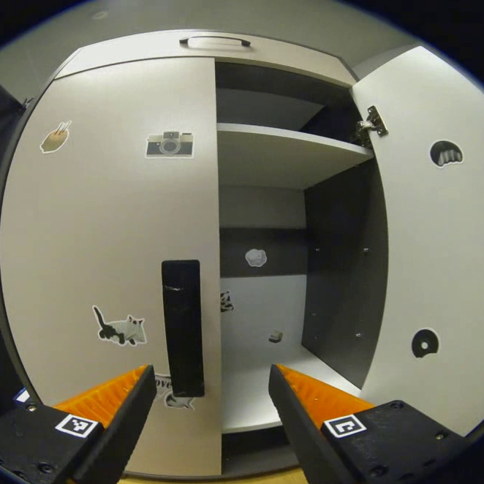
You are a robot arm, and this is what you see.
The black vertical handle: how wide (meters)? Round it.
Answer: 0.03 metres or so.
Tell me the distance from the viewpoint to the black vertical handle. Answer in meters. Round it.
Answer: Approximately 0.18 metres.
